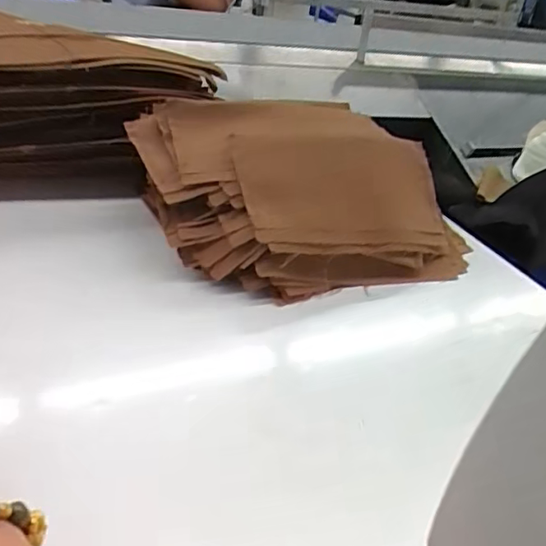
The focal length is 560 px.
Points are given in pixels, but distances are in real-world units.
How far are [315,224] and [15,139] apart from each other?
11.38 inches

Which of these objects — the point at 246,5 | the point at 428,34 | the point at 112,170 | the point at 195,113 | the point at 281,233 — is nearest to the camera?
the point at 281,233

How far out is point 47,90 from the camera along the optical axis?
516 millimetres

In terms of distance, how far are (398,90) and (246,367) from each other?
2.656ft

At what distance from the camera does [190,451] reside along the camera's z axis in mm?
545

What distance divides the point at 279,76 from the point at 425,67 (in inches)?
13.85

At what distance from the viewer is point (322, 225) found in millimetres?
463

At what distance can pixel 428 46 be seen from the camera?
3.956 feet

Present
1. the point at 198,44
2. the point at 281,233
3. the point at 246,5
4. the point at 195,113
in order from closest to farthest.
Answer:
the point at 281,233 < the point at 195,113 < the point at 198,44 < the point at 246,5

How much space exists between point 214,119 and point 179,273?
14.8 centimetres

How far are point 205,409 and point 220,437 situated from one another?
0.034 meters

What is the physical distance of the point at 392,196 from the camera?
0.505m

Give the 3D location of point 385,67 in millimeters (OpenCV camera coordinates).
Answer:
(223, -410, 1114)

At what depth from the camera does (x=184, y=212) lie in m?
0.462

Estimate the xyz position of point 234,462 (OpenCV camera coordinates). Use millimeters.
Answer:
(-37, 185, 546)

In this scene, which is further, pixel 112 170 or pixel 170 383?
pixel 112 170

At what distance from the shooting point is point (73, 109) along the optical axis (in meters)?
0.534

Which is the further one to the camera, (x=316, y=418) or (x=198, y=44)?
(x=198, y=44)

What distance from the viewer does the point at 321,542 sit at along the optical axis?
1.809ft

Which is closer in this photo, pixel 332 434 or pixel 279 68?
pixel 332 434

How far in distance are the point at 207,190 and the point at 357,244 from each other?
0.442 ft

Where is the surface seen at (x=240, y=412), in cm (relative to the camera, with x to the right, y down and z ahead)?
(-3.0, 13.1, 52.5)

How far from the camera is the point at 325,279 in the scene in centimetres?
46.8
